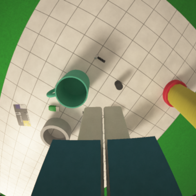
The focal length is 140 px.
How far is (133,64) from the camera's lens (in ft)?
1.20

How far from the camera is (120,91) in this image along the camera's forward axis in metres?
0.40

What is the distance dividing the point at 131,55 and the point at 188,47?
0.647 ft

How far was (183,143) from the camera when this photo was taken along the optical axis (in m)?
1.48

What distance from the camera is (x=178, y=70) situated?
1.215 feet

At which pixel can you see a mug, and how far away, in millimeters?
(71, 89), 387 millimeters

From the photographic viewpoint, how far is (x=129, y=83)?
1.267ft

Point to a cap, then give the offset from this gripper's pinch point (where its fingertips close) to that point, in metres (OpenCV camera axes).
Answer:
(118, 85), offset (0.051, -0.048, 0.250)

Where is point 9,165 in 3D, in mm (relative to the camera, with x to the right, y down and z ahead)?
(-452, 344, 532)

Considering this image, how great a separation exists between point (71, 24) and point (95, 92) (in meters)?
0.21

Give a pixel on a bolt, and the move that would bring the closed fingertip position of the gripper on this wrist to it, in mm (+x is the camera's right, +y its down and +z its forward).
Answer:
[99, 58], offset (0, -118, 245)

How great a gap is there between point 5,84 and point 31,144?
0.816 ft

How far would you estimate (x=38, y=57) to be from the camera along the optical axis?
0.35 meters

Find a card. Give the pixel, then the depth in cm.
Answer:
(22,115), 42.1 cm

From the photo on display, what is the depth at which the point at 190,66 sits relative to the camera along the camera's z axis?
0.36 meters

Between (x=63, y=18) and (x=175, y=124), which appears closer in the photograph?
(x=63, y=18)

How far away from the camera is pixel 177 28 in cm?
32.1

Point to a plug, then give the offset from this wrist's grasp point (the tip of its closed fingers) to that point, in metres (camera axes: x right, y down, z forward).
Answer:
[53, 108], offset (-0.139, 0.018, 0.297)

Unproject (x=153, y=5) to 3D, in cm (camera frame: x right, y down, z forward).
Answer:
(15.5, -26.3, 30.0)

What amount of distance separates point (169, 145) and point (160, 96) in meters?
1.41
